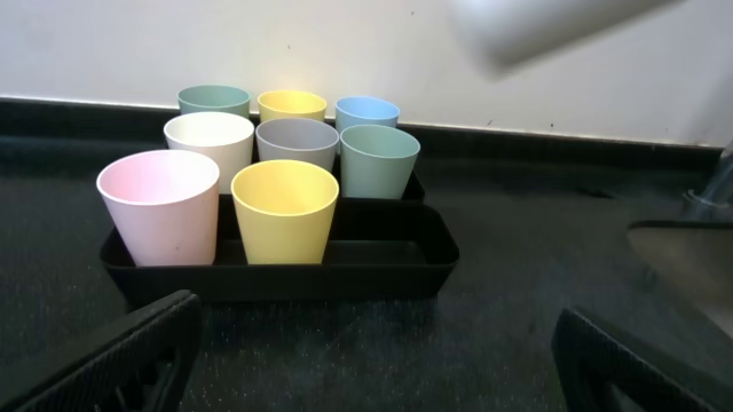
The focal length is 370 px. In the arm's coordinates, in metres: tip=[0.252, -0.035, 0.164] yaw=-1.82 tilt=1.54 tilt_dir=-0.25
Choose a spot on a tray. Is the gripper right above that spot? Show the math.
Tray: at (343, 275)
Where the gripper would land: below the image
Offset right in the image ≈ -0.009 m
Offset up in the image ≈ 0.146 m
Image right, in the arm's axes = (cos(yaw), sin(yaw)) = (cos(-1.82), sin(-1.82)) = (-0.247, -0.969)
Image up, in the arm's axes = (-sin(yaw), cos(yaw)) = (0.969, -0.247)
Move = offset right · image right + offset up · image up = -0.009 · (-0.247, -0.969) + 0.146 · (0.969, -0.247) = (0.144, -0.027) m
Target = tip + move = (0.252, -0.035) + (0.144, -0.027) = (0.396, -0.062) m
Distance to move = √(0.144² + (-0.027)²) = 0.147 m
Lined up (within 0.02 m)? 0.147 ≥ 0.02, so no
